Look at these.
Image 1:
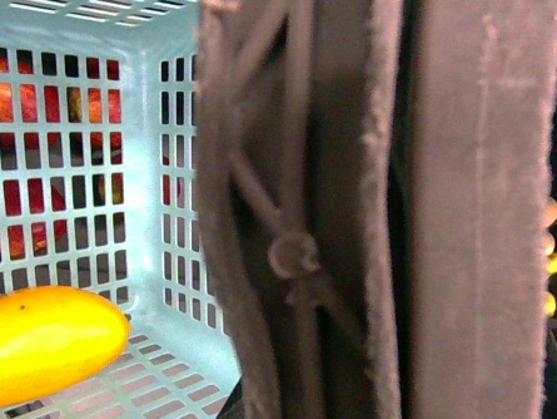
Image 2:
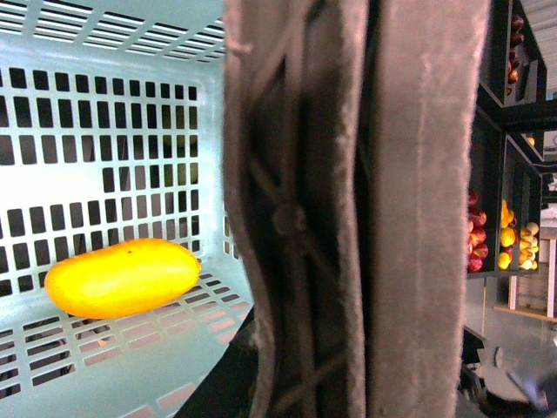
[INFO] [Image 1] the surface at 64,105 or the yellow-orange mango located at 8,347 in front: yellow-orange mango located at 8,347
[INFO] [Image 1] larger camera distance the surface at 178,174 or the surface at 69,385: surface at 178,174
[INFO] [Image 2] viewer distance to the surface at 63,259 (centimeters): 15
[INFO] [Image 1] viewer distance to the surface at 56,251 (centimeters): 31
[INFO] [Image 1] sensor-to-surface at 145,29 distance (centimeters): 31
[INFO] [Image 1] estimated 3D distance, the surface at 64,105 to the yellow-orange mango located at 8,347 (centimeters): 14
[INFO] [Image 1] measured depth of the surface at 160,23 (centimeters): 30
